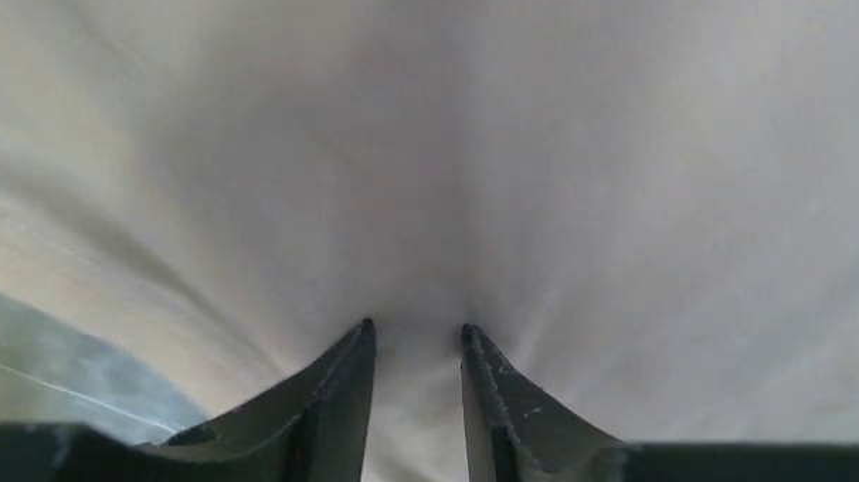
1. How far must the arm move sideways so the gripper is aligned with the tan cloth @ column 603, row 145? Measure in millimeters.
44 millimeters right
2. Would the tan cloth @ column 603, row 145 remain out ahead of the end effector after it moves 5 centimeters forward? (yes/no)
no
